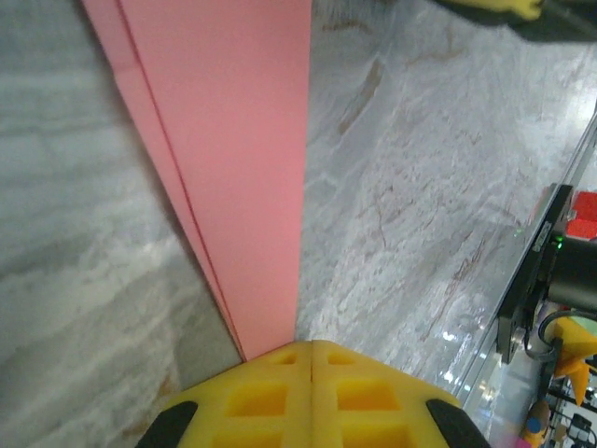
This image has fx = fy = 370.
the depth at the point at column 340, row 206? The camera is 9.4 centimetres from the point at column 340, row 206.
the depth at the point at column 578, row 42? The camera is 7.0 centimetres from the point at column 578, row 42.
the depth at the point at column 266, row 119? The camera is 7.0 centimetres from the point at column 266, row 119.
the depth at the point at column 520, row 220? The camera is 26.2 centimetres from the point at column 520, row 220.
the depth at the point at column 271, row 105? The camera is 7.1 centimetres from the point at column 271, row 105.
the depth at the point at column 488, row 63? The camera is 15.1 centimetres from the point at column 488, row 63.
